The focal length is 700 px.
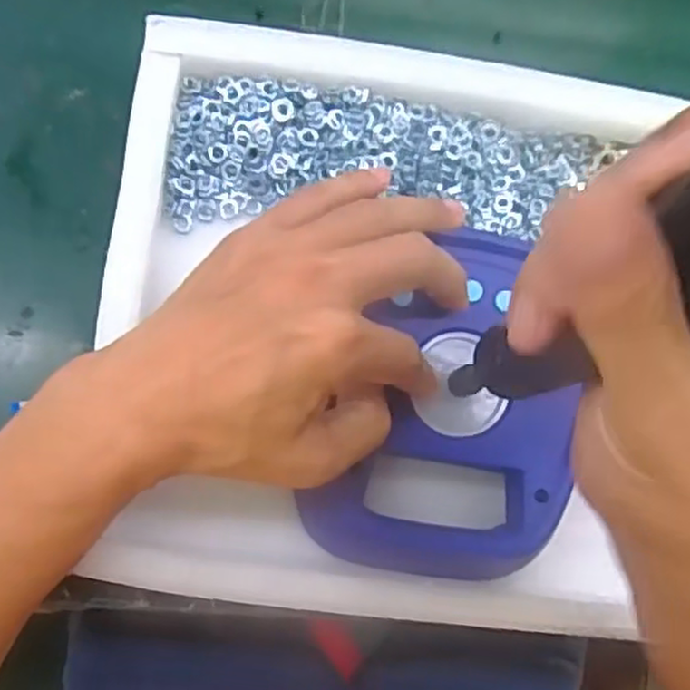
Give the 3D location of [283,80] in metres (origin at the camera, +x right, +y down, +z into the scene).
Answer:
(-0.037, -0.135, 0.395)

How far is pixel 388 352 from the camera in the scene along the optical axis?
286 millimetres

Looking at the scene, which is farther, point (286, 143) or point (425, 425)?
point (286, 143)

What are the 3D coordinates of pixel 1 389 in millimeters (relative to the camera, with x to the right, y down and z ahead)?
(-190, 26, 366)

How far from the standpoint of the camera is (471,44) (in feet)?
1.53

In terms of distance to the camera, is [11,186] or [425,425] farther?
[11,186]

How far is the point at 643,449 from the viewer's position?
0.661 feet

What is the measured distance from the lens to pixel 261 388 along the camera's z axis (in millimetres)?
274

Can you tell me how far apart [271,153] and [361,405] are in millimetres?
159

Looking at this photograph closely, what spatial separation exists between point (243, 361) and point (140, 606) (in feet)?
0.56

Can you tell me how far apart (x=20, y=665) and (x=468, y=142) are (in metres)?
0.79

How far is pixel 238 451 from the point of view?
28.2cm

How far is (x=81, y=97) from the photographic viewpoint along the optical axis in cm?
41.3

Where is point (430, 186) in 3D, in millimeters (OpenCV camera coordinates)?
(42, -81, 407)

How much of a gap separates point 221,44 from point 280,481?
23.7 centimetres

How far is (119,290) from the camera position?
35.2cm

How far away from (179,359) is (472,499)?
0.18 metres

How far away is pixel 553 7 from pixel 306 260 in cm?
28.9

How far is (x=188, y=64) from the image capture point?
383mm

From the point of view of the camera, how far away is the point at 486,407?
35.7 cm
